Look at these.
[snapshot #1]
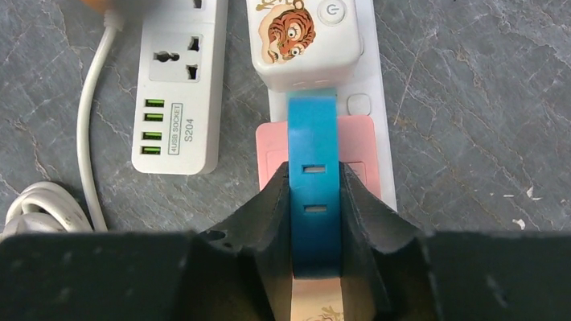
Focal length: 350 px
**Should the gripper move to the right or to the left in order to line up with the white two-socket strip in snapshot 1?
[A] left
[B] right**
[A] left

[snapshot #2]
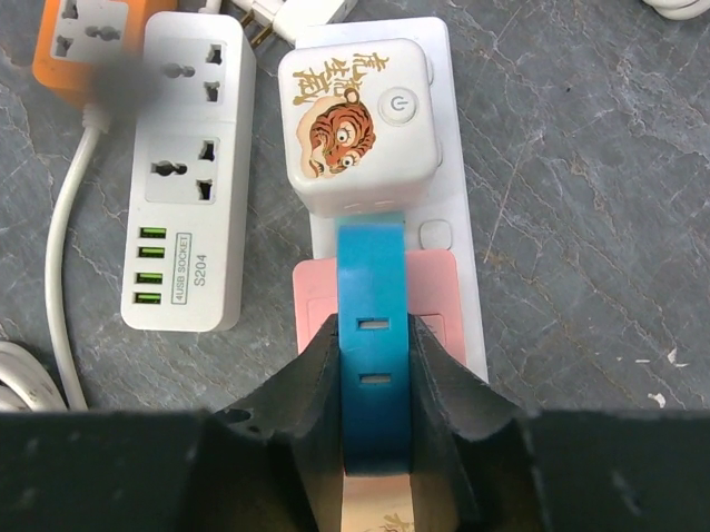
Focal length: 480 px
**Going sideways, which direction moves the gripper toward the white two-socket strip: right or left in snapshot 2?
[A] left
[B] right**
[A] left

